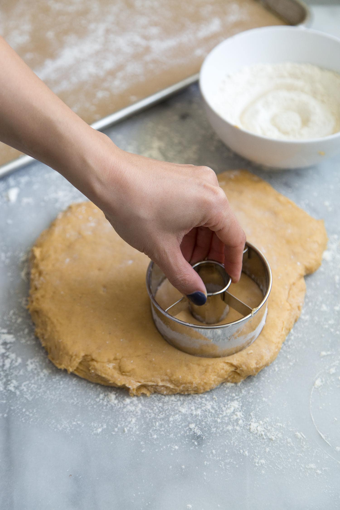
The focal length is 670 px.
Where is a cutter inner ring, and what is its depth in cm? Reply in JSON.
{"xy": [212, 275], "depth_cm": 48.4}
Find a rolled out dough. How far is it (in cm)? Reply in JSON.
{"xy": [118, 299], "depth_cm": 49.7}
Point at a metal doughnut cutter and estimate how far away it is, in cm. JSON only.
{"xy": [213, 308], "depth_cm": 46.1}
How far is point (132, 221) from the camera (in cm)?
40.4
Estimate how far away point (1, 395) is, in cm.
47.1
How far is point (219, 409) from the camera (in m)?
0.461
